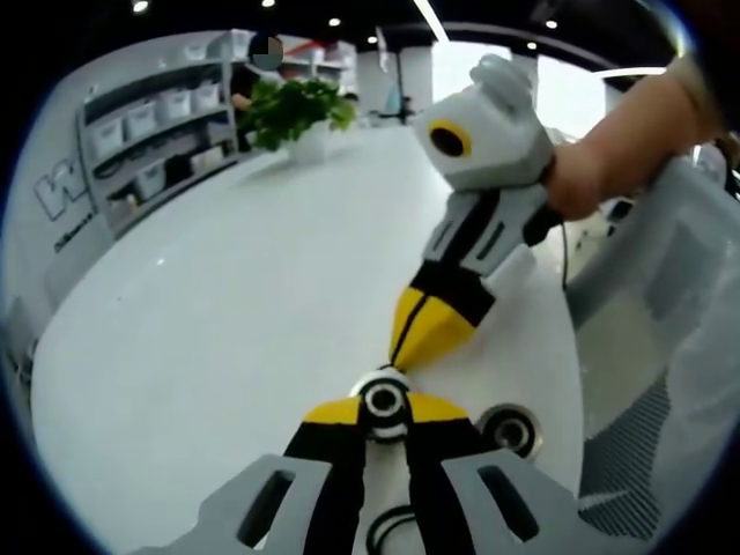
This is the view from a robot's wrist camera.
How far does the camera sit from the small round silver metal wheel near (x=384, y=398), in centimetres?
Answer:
approximately 12.5 centimetres
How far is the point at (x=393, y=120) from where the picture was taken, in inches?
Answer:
approximately 71.2 inches
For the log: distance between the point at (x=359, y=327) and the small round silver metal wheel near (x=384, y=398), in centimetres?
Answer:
approximately 7.1 centimetres
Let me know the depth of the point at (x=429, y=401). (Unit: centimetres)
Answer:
approximately 9.9 centimetres
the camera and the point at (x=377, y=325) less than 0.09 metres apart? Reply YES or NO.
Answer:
NO
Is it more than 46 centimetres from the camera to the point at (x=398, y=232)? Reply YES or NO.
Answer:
NO
